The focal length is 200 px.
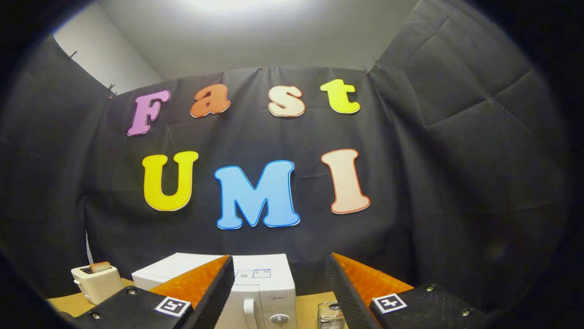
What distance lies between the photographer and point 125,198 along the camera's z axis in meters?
0.703

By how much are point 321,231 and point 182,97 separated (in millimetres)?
1106

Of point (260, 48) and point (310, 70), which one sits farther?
point (260, 48)

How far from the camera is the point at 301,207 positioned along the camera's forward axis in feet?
2.538

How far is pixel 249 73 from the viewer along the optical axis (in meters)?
1.062

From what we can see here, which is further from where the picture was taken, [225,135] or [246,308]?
[225,135]

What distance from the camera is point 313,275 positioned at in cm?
64.5

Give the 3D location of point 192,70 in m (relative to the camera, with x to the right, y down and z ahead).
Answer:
(-1.320, -1.524, 2.155)

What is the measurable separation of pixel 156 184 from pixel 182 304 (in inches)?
36.61

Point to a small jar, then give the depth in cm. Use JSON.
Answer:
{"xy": [331, 318], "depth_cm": 33.9}

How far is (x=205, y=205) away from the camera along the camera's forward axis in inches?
30.44

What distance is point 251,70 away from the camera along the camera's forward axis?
1071 mm

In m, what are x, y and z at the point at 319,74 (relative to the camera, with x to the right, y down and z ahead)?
(0.177, -0.637, 1.086)

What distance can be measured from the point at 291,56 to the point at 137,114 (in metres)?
1.957

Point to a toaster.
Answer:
(96,280)

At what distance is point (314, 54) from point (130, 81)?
2.243 metres

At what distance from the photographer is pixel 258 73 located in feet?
3.507

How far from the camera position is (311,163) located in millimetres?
838

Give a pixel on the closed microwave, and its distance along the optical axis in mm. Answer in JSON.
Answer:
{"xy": [257, 304], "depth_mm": 299}

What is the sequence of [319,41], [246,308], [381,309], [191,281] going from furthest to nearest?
[319,41] > [246,308] > [191,281] > [381,309]
